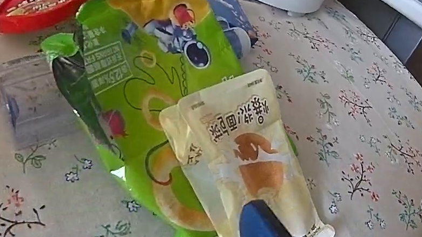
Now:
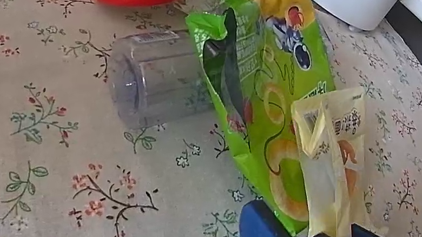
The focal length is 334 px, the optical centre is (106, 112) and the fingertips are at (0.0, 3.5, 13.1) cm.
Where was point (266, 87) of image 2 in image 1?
[145, 95]
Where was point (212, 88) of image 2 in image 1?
[70, 105]
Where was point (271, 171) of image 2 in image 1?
[156, 182]
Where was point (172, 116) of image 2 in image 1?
[61, 133]
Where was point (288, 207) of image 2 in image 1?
[183, 218]
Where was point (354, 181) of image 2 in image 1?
[279, 174]
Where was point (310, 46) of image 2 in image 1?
[208, 42]
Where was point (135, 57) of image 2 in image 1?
[3, 83]
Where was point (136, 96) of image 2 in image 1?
[13, 119]
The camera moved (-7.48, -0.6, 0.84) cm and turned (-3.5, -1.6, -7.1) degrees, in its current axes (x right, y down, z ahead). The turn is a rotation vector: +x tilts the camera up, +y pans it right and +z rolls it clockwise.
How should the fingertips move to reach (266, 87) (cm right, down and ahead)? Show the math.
Same point in image 1: (145, 95)
Lens distortion: too large to triangulate
Depth by eye ≈ 20.5 cm
Right of the camera ≈ 10.8 cm
Down from the camera ≈ -1.6 cm
From the fingertips = (right, down, depth) - fingertips = (10.8, -1.6, 20.5) - (0.0, 3.5, 13.1) = (10.8, -5.1, 7.4) cm
Would closing now pinch that exact spot? no
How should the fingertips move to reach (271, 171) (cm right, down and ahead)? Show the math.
Same point in image 1: (156, 182)
Lens distortion: too large to triangulate
Depth by eye ≈ 18.8 cm
Right of the camera ≈ 10.3 cm
Down from the camera ≈ 3.7 cm
From the fingertips = (right, down, depth) - fingertips = (10.3, 3.7, 18.8) - (0.0, 3.5, 13.1) = (10.3, 0.2, 5.7) cm
Would closing now pinch that exact spot? no
